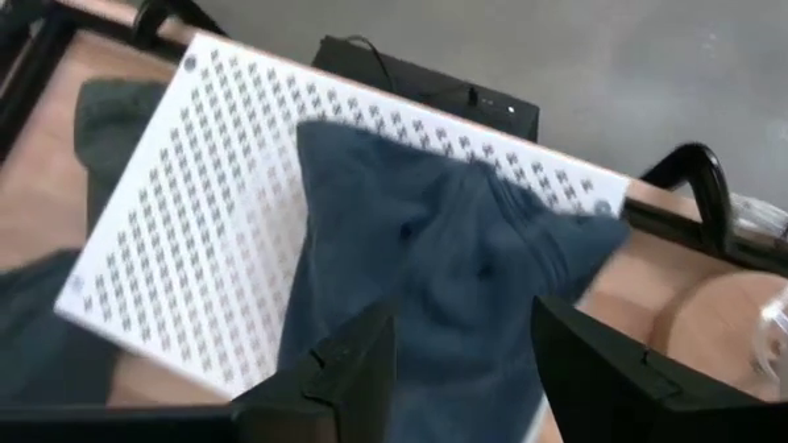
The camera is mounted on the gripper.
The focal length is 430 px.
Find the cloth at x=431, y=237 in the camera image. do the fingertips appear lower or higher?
Lower.
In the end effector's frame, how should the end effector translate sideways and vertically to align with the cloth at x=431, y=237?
Left: 0.4 inches / down: 0.9 inches.
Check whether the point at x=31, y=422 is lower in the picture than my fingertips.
Yes.
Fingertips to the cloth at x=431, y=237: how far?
4.6 inches.
